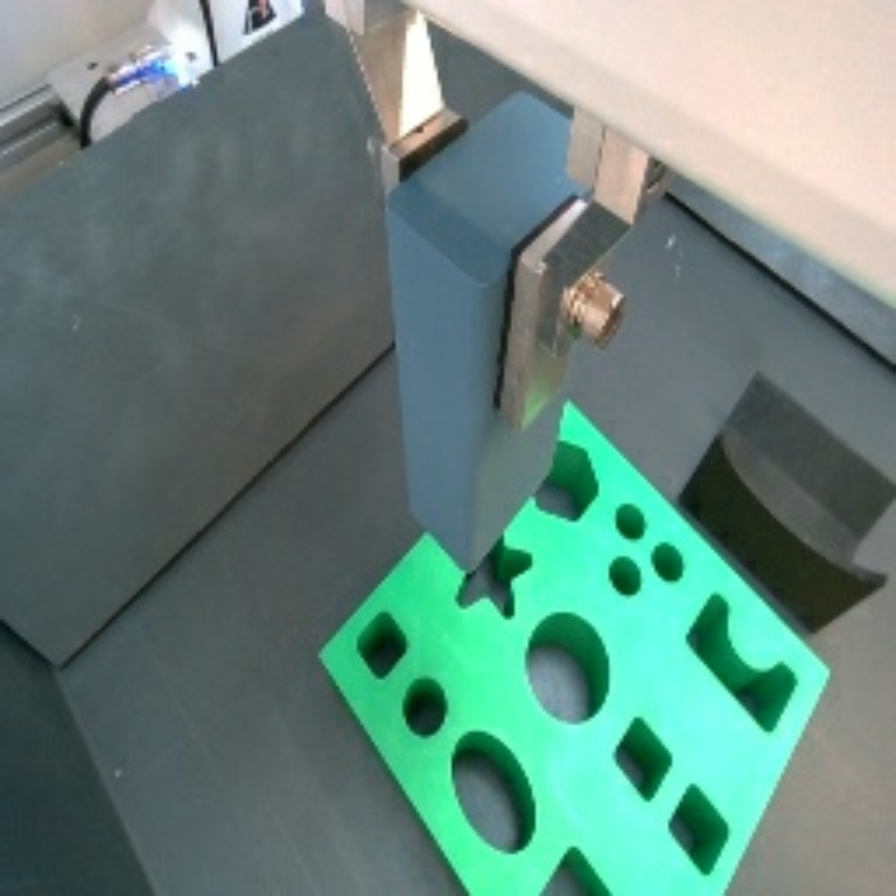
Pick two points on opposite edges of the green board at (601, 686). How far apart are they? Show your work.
True span ≈ 23.2 cm
Endpoints: (439, 843), (726, 566)
Apparent span = sqrt((726 - 439)^2 + (843 - 566)^2) = 399 px
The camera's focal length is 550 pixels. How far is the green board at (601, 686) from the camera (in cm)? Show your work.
Distance = focal length * true span / apparent span = 550 * 23.2 / 399 = 32.0 cm
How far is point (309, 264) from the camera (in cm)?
44.6
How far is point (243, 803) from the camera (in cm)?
35.5
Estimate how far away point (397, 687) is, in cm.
33.7
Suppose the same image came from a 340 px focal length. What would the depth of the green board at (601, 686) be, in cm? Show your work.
Distance = focal length * true span / apparent span = 340 * 23.2 / 399 = 19.8 cm
